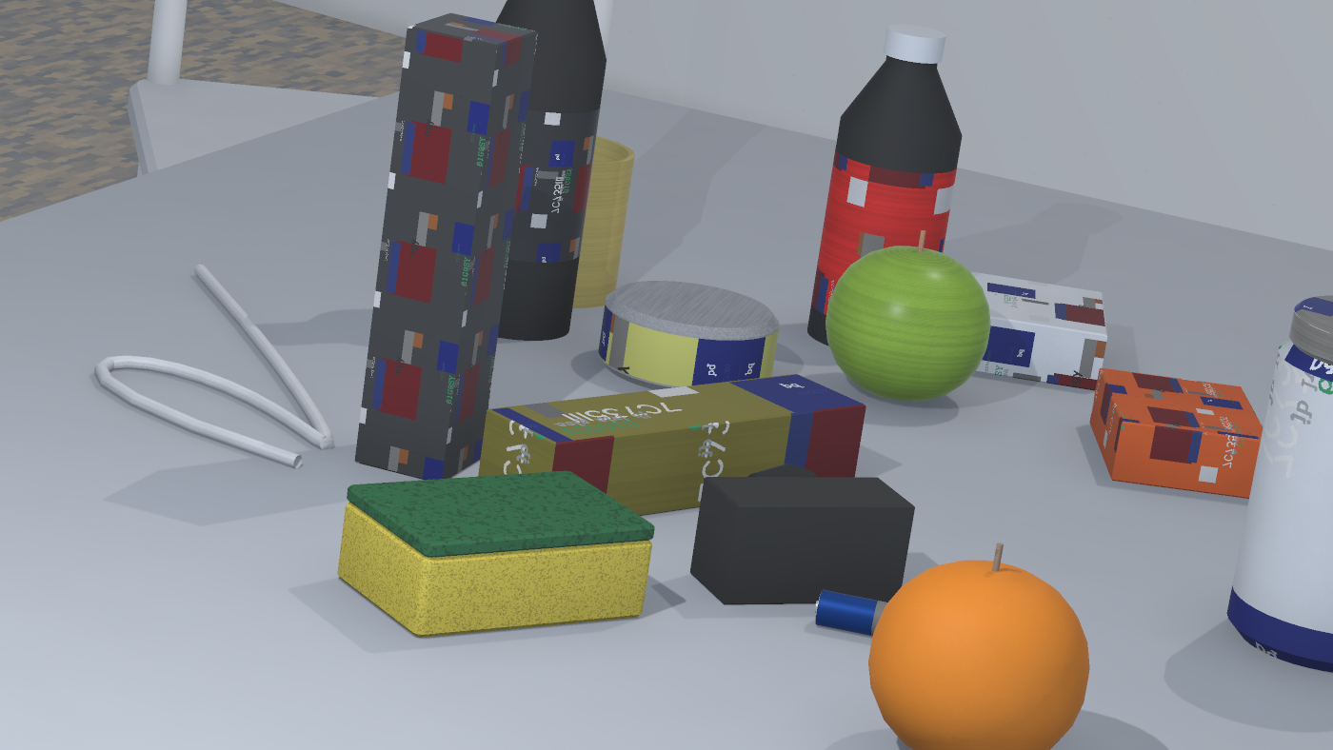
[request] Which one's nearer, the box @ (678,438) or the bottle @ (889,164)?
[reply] The box.
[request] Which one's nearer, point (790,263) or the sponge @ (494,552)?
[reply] The sponge @ (494,552).
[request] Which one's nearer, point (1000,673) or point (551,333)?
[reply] Point (1000,673).
